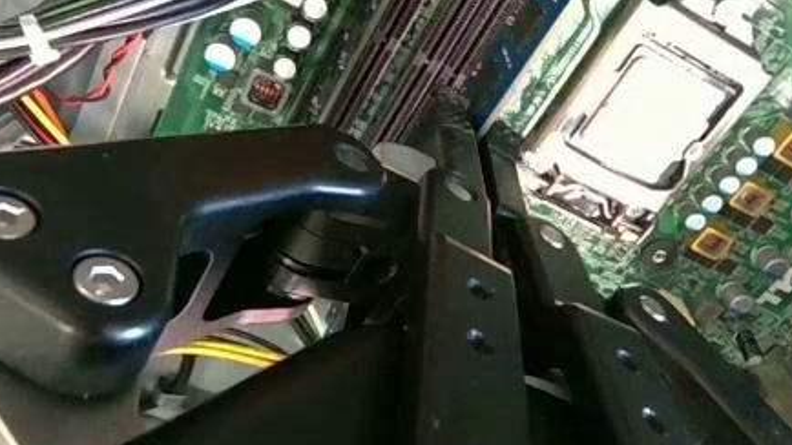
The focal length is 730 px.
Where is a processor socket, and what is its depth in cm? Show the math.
Pixel: (661, 82)
Edge pixels: (592, 193), (705, 21)
Span in pixels = √((705 − 592)² + (193 − 21)²) = 206 px
Physical span ≈ 5.5 cm
Depth = focal length × physical span / span in pixels = 730 × 5.5 / 206 = 19.5 cm
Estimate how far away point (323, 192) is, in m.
0.104
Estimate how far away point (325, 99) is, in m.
0.188
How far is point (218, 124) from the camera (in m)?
0.202
